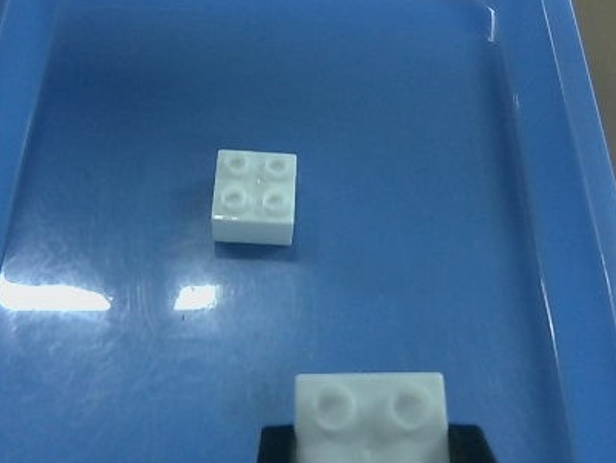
### Which one is less deep in the scene, the surface at (521, 428) or the surface at (490, 14)?
the surface at (521, 428)

### If you measured straight from the surface at (56, 94) to the surface at (114, 139) with a ruler, what would you get? I need it in inches.
approximately 1.4 inches

### Tell me the distance from the camera to the surface at (114, 139). I need it in inches.
approximately 11.9 inches

### Distance of the surface at (490, 14) relative to the surface at (521, 428)? I need it in inches.
approximately 8.1 inches

### Distance of the surface at (269, 54) from camera < 27 inches? (Y/N)
Y

